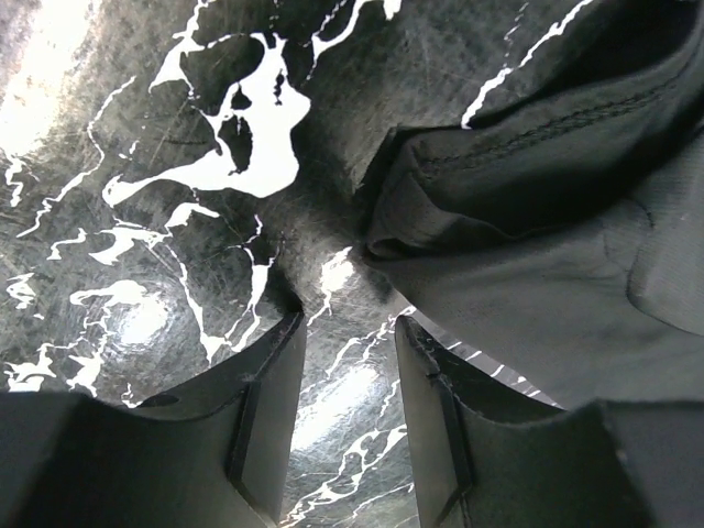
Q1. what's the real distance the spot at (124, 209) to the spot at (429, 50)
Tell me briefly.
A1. About 8.7 centimetres, straight-line.

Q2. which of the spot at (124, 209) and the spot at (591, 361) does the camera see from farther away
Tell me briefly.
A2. The spot at (591, 361) is further.

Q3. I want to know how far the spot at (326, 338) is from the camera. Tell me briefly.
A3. Somewhere near 16.1 centimetres.

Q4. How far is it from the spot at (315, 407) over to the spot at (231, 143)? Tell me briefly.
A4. I'd say 12.3 centimetres.

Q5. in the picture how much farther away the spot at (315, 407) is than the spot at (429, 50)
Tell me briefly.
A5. Estimated 8.4 centimetres.

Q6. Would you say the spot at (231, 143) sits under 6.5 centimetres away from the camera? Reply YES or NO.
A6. NO

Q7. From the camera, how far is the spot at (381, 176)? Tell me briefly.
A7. Looks like 12.3 centimetres.

